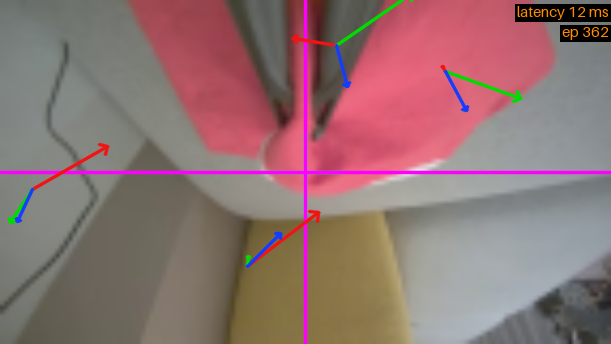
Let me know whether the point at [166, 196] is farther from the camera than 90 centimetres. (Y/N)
N.
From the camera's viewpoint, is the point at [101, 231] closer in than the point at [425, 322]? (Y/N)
Y.
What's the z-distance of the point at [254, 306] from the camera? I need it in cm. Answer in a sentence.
I'd say 42.9 centimetres.
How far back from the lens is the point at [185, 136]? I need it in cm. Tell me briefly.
26.7 centimetres.
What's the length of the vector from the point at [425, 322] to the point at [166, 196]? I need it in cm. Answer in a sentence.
The distance is about 137.1 centimetres.
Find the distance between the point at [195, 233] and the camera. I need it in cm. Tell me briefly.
Approximately 38.9 centimetres.
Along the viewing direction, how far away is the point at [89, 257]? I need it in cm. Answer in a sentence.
It's 41.0 centimetres away.
